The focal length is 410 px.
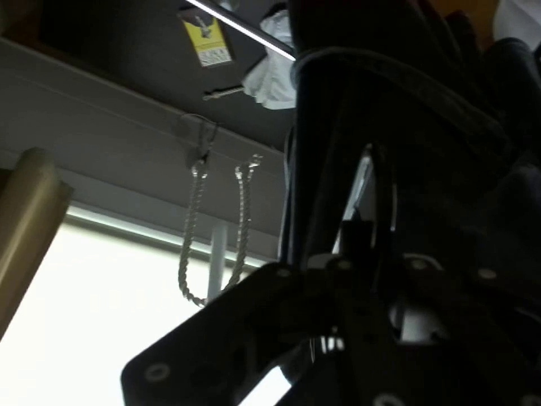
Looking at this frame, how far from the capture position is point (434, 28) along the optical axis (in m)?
0.867

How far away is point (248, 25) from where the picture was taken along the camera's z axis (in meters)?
0.782

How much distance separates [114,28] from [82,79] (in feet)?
1.922

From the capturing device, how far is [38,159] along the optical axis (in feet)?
3.877

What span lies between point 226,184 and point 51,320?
863 mm

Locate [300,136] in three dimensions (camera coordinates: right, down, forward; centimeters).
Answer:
(5.2, -11.6, 71.5)

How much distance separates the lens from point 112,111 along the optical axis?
172.1 centimetres

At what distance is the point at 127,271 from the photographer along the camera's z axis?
1360 millimetres

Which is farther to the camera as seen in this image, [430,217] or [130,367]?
[430,217]

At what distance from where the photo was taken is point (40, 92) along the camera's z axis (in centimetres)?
157.6

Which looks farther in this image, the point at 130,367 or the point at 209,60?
the point at 209,60

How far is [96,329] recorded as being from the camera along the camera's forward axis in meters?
1.229

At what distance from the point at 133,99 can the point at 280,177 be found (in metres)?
0.754

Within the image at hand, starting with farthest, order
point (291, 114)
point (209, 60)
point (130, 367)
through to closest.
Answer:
point (291, 114) > point (209, 60) > point (130, 367)

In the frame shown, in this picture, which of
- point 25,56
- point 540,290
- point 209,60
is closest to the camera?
point 540,290

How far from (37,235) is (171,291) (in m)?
0.451

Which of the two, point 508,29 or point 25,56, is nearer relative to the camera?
point 508,29

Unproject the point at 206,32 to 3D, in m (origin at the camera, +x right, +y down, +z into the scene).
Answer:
(-0.187, -0.498, 1.219)

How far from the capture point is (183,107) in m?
1.467

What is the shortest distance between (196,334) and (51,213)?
127.6 cm

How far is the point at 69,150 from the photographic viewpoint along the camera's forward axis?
1498 millimetres

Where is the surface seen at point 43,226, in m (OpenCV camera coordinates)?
(-0.633, 0.067, 1.174)

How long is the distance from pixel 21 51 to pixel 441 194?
169.3cm
